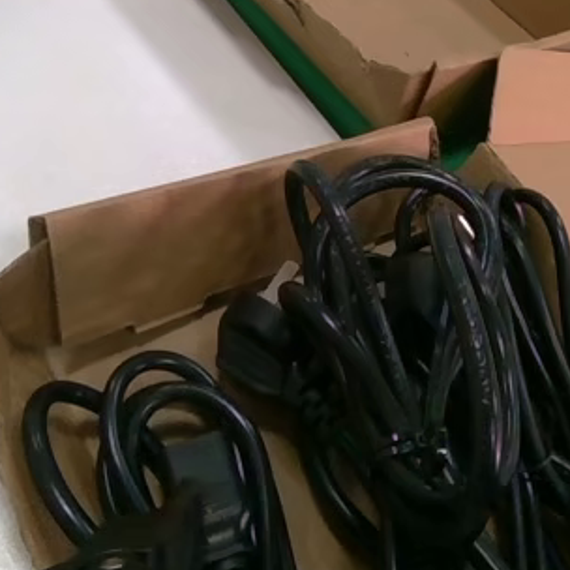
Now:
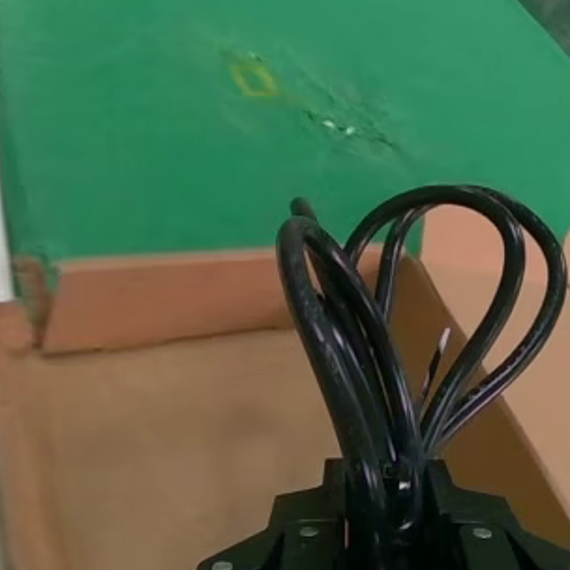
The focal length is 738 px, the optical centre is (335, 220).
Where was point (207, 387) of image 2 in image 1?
out of view
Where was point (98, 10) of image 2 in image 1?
out of view
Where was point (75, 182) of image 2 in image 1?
out of view
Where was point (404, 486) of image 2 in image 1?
on the gripper
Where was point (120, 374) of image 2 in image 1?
out of view
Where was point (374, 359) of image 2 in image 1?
on the gripper
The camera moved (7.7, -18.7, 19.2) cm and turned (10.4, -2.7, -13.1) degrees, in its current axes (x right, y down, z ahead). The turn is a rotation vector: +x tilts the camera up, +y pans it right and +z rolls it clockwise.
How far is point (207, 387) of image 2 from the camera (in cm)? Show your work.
Same point in image 1: out of view, so can't triangulate
Estimated depth ≈ 32.9 cm
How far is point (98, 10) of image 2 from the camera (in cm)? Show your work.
Same point in image 1: out of view, so can't triangulate
Estimated depth ≈ 50.5 cm
